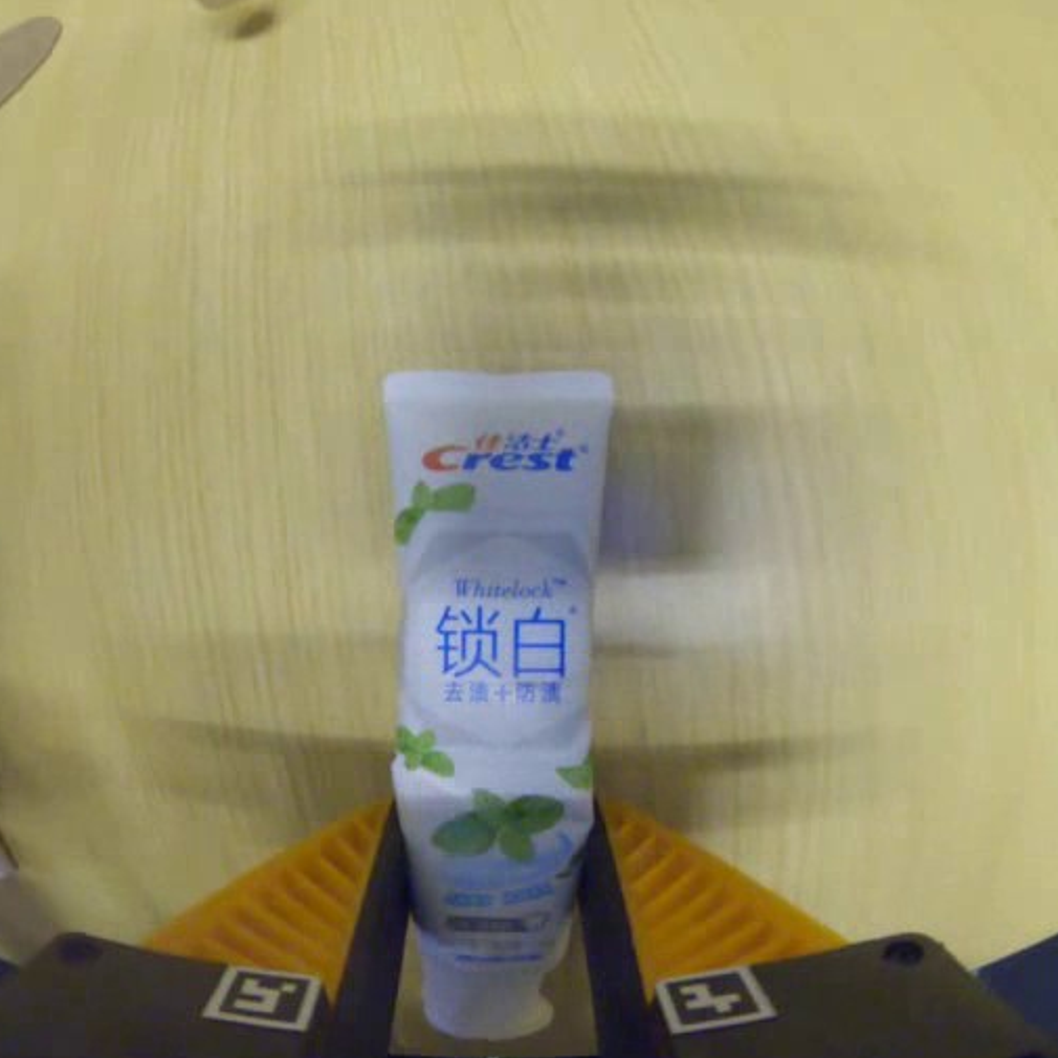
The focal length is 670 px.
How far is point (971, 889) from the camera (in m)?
0.130
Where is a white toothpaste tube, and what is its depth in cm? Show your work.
Pixel: (493, 436)
Edges: (399, 706), (589, 706)
Apparent size = 589 - 399 = 190 px
True size ~ 3.3 cm
Depth = focal length * true size / apparent size = 670 * 3.3 / 190 = 11.6 cm
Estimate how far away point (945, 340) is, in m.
0.133
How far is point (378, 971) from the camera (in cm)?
7.8
